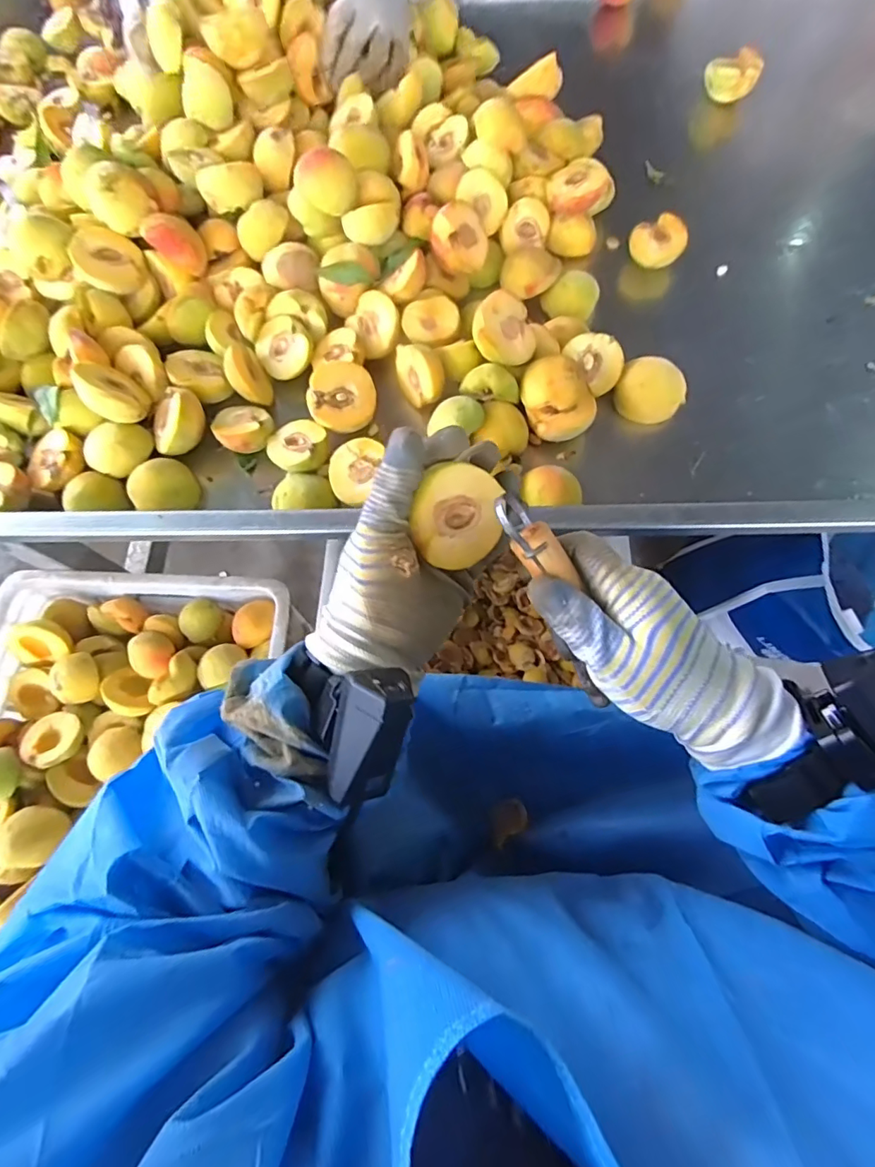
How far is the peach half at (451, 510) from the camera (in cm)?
31.5
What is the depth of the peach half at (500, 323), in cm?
48.0
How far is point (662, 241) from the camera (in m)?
0.539
